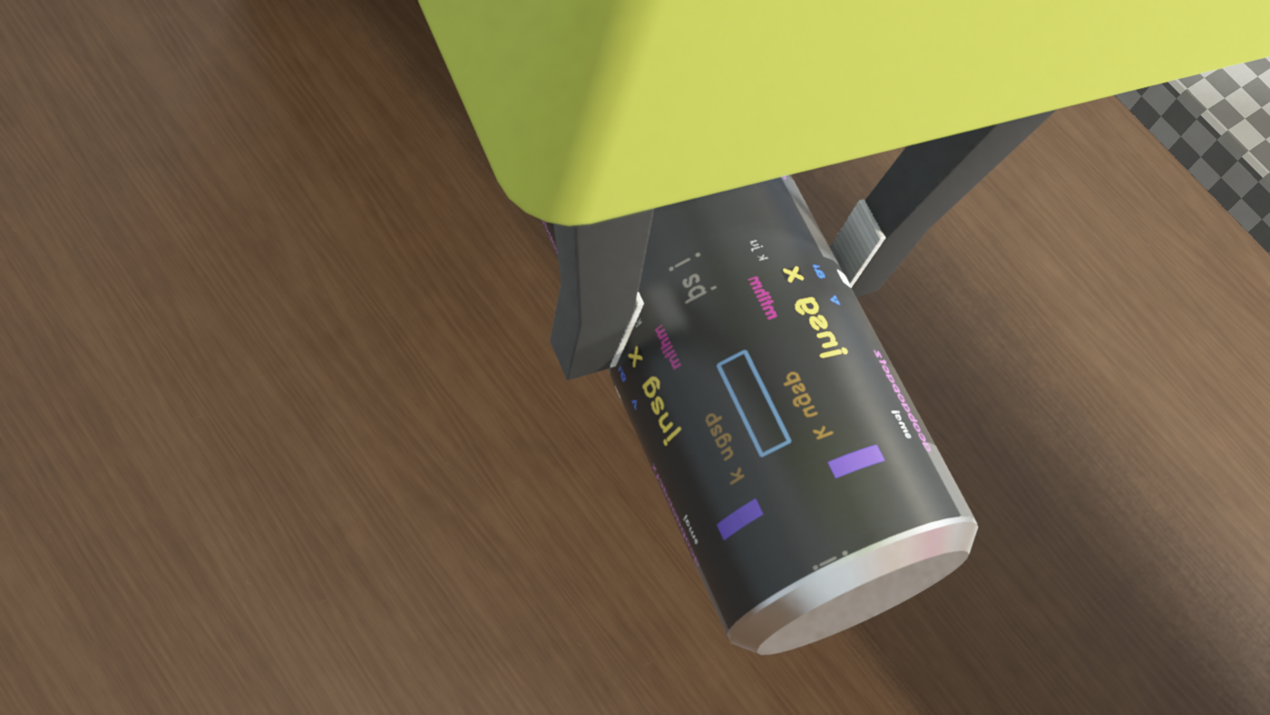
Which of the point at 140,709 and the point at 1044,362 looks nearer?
the point at 140,709

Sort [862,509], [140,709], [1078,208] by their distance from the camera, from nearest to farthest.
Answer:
1. [862,509]
2. [140,709]
3. [1078,208]

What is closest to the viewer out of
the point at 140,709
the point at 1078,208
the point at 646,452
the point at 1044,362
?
the point at 646,452

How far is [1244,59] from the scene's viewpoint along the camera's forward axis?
8.58 inches

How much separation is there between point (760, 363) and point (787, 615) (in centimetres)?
4.7

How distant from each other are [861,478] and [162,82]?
1251mm

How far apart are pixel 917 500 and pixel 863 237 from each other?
6.0 cm

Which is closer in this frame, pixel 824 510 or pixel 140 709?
pixel 824 510

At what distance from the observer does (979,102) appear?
0.634 feet

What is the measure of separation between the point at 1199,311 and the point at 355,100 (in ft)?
3.01

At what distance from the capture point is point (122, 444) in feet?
3.90

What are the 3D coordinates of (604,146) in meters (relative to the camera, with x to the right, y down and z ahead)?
(-0.004, -0.025, 0.163)

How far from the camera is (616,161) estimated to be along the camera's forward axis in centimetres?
16.7

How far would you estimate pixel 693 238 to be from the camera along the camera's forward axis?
273mm

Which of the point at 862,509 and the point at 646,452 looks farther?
the point at 646,452

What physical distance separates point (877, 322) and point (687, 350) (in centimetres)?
116.8

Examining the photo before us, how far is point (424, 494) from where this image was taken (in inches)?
48.21

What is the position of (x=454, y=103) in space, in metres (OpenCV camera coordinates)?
(-0.183, -0.257, 1.426)

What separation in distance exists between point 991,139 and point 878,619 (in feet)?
3.45

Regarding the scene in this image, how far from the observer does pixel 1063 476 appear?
1374mm

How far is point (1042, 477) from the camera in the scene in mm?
1369

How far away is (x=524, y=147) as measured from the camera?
168 mm

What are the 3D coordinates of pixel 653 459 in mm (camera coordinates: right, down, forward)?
(4, 20, 279)
